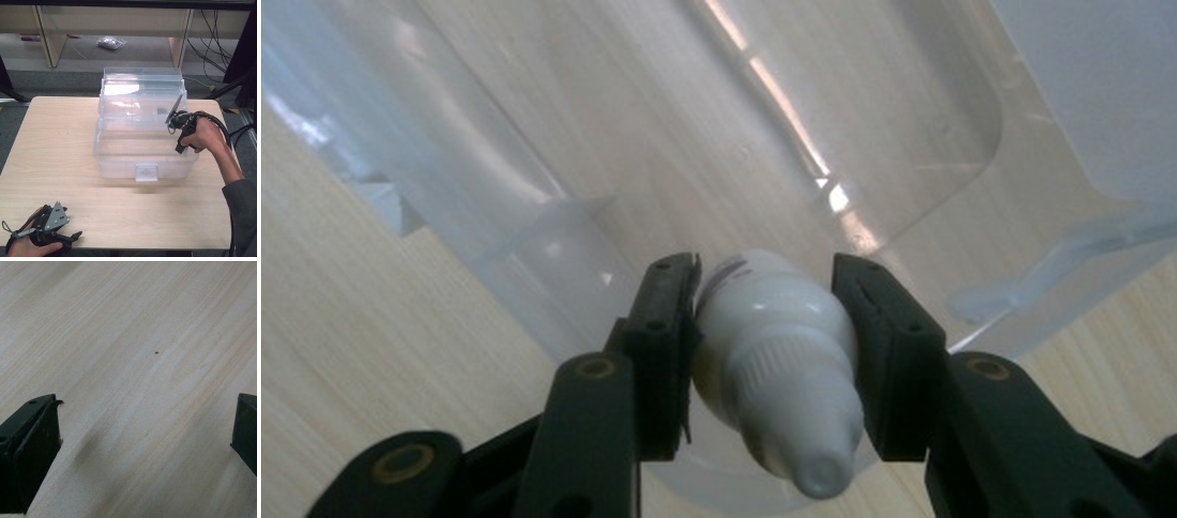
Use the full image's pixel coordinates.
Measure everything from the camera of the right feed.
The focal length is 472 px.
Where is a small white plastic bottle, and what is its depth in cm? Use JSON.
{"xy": [776, 368], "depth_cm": 7.2}
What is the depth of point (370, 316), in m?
0.21
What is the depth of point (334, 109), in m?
0.19
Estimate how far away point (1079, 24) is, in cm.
20.7
